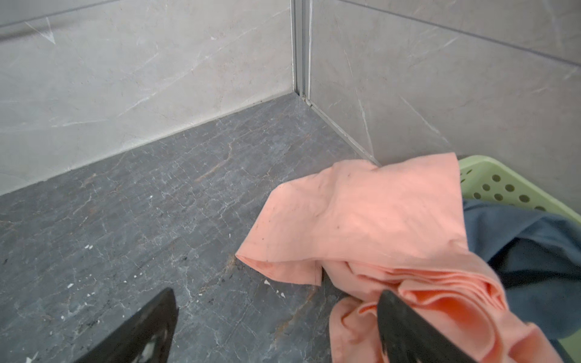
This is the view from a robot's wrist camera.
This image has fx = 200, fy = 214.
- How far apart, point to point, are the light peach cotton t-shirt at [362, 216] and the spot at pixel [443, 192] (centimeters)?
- approx. 9.6 centimeters
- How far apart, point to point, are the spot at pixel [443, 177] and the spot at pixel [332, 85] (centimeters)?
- approx. 32.9 centimeters
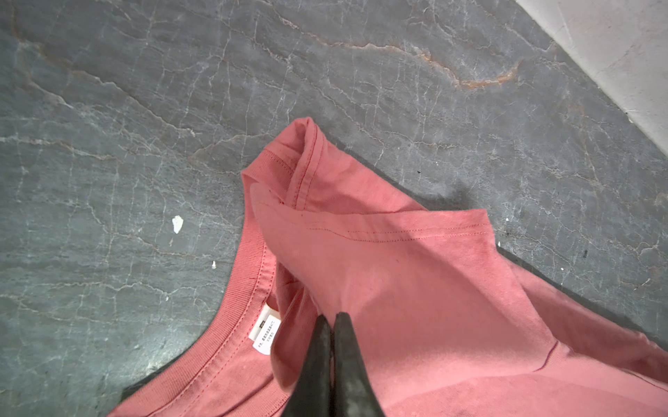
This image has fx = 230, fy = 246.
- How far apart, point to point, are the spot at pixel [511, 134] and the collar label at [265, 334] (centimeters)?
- approx. 27.5 centimeters
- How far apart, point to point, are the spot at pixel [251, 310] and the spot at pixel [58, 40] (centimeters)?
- approx. 19.5 centimeters
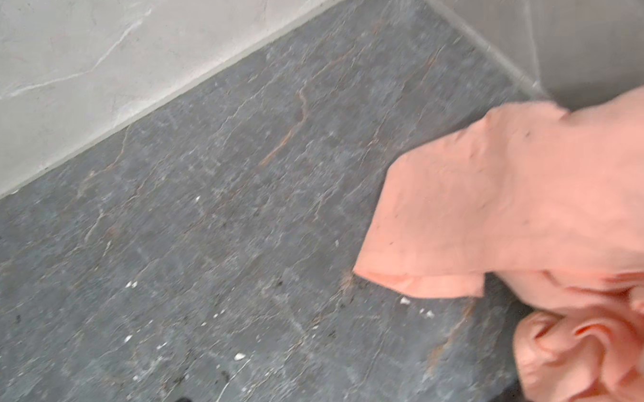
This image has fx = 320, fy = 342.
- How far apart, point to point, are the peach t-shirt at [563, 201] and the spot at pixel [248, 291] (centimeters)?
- approx. 27.6 centimeters
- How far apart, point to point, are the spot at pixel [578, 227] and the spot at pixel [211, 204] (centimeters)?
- approx. 34.4 centimeters
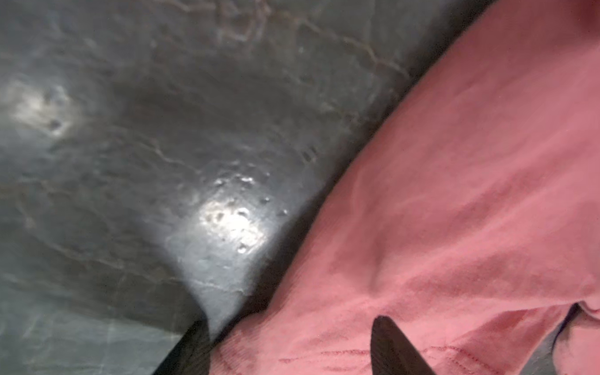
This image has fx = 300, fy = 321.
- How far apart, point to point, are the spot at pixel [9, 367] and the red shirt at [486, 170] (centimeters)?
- approx. 13.9 centimeters
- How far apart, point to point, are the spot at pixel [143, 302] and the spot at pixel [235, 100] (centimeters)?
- approx. 6.0 centimeters
